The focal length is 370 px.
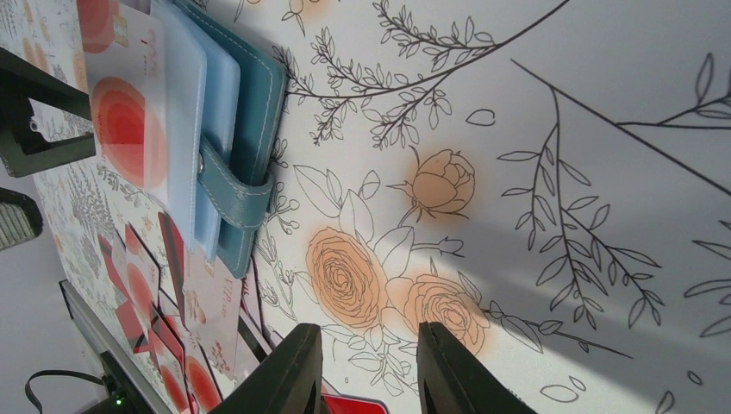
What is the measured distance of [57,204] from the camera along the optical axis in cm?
45.6

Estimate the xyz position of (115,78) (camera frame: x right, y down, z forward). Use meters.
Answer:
(-0.114, -0.060, 0.165)

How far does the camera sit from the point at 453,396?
61mm

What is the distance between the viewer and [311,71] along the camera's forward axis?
11.6 centimetres

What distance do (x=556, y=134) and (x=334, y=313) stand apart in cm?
10.2

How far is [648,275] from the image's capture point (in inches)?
2.84

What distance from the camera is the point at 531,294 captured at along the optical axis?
0.089 m

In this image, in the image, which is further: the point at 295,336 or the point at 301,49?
the point at 301,49

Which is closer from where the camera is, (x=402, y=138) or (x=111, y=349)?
(x=402, y=138)

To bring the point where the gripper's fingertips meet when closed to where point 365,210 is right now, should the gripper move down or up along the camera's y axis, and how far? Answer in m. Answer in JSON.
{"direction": "up", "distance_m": 0.034}

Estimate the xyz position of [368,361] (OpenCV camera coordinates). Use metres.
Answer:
(0.000, 0.056, 0.138)

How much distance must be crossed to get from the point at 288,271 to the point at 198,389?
7.66 inches

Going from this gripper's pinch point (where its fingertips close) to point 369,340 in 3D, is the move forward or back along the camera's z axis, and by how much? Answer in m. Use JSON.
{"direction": "forward", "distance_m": 0.039}

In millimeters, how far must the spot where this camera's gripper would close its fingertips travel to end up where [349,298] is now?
40

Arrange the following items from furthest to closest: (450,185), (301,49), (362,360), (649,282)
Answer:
(362,360) → (301,49) → (450,185) → (649,282)

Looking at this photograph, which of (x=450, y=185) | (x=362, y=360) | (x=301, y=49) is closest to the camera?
(x=450, y=185)

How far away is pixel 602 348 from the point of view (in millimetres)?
82

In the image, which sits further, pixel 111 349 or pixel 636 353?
pixel 111 349

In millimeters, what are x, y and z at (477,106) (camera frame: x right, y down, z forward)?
(25, -24, 85)

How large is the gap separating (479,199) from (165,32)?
13.1cm

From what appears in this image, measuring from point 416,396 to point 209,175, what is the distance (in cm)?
11.1

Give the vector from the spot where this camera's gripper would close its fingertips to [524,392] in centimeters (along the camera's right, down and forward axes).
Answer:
(4.0, 1.5, 0.3)

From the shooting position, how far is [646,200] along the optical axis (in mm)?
69

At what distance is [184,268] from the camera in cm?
22.2

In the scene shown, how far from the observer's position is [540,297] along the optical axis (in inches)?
3.46
